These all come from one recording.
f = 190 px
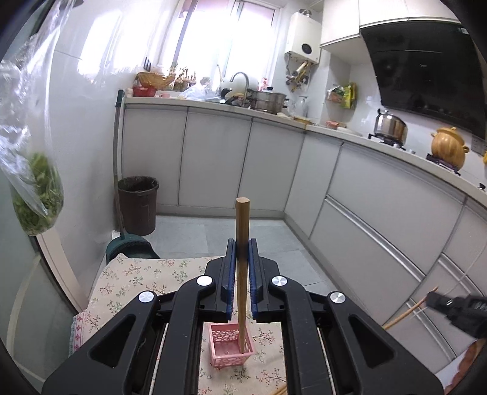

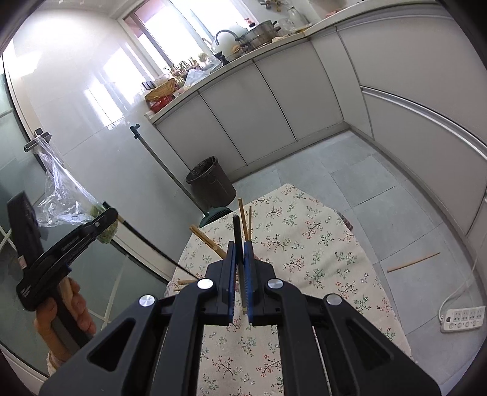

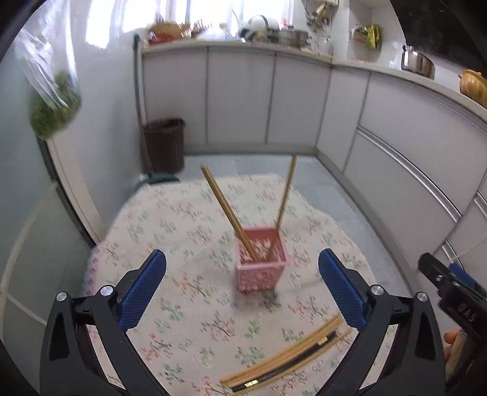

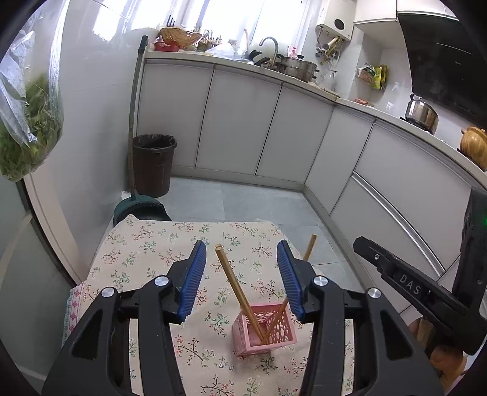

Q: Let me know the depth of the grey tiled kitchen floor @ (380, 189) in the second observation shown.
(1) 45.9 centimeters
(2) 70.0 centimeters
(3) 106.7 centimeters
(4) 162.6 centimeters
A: (2)
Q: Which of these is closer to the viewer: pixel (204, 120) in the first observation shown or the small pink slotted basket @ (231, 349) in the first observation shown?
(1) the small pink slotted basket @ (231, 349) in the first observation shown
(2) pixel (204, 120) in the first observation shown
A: (1)
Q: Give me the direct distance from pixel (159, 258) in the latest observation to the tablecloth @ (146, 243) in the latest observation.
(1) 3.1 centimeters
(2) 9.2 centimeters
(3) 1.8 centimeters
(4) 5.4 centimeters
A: (4)
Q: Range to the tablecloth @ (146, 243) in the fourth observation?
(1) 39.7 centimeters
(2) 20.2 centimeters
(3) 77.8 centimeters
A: (1)
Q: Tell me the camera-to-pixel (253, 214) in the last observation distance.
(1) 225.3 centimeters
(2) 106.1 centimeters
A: (2)
